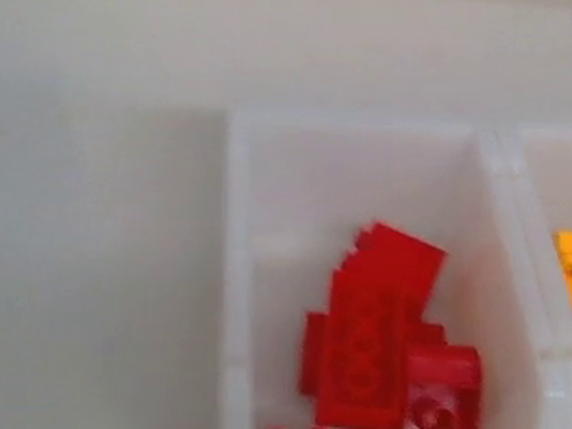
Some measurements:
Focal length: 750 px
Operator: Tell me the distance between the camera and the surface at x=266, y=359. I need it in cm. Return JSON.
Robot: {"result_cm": 33.4}
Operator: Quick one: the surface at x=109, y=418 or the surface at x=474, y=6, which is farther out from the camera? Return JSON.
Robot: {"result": "surface at x=474, y=6"}
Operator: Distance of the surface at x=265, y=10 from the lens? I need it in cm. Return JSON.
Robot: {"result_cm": 49.3}
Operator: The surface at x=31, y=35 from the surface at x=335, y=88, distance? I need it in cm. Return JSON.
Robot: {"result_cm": 17.7}
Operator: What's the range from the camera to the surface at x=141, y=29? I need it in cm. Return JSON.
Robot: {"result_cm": 46.9}
